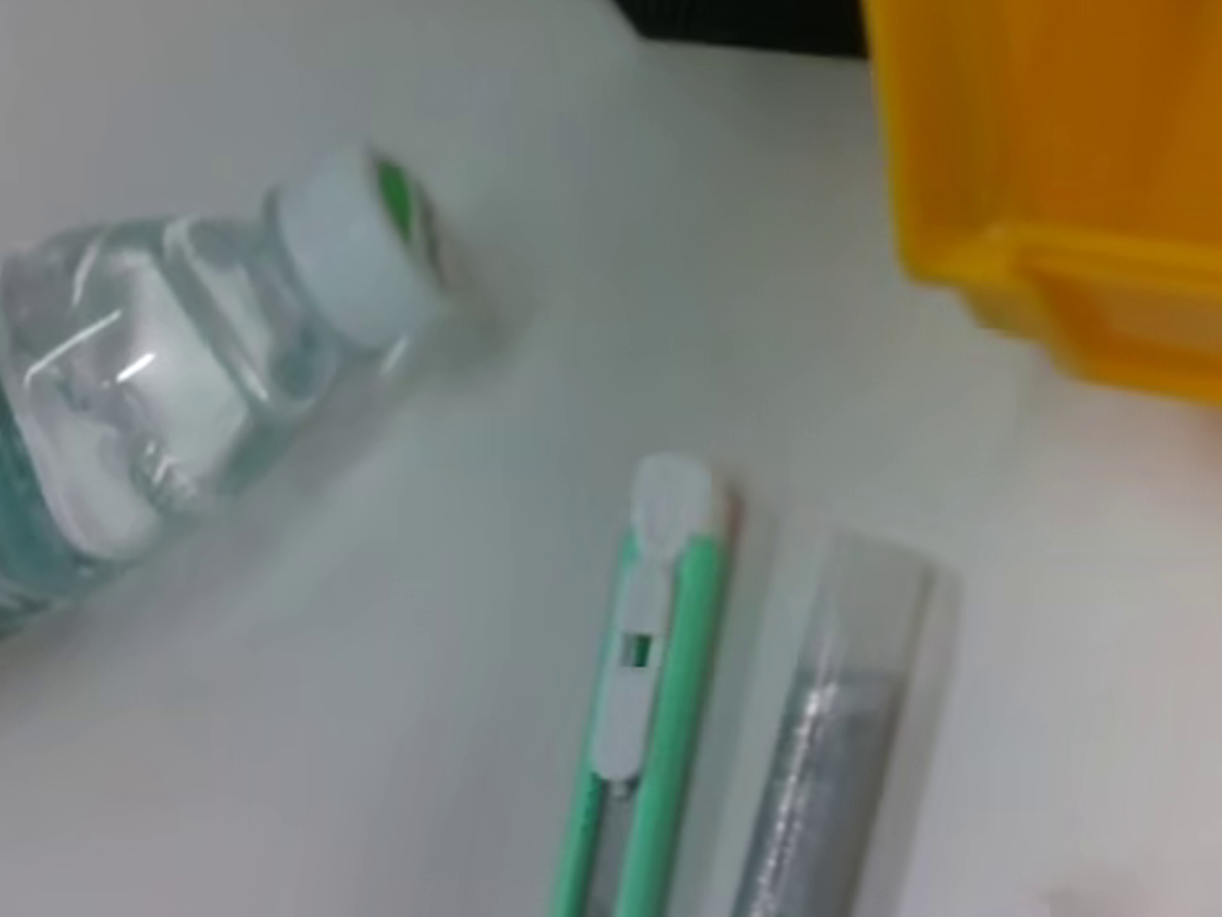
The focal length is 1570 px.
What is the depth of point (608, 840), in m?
0.234
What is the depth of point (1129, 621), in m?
0.225
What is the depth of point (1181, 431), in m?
0.234
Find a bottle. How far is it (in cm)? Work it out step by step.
Pixel: (84, 389)
Opposite edges: (55, 241), (188, 521)
Size in the image = sqrt((188 - 55)^2 + (521 - 241)^2) = 310 px
True size: about 5.1 cm
Distance = focal length * true size / size in the image = 1570 * 5.1 / 310 = 25.8 cm
